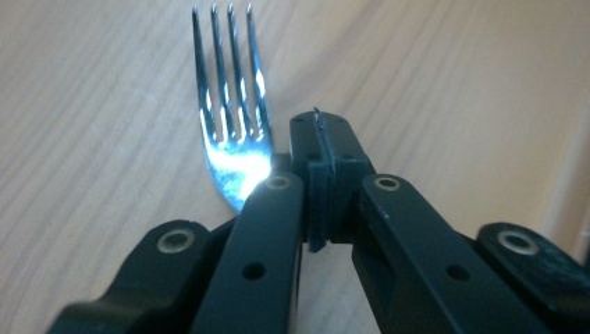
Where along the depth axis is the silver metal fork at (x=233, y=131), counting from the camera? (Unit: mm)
108
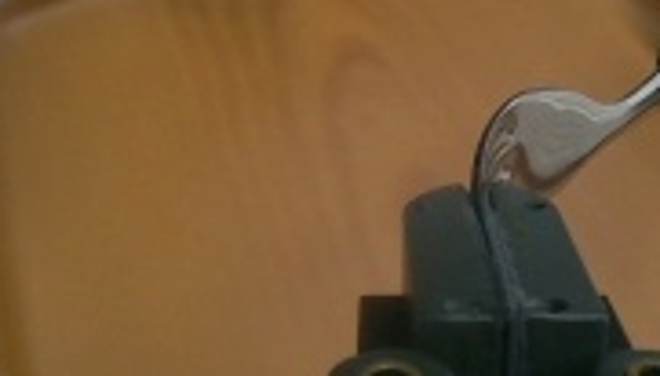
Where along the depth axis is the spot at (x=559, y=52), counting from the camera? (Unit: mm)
300
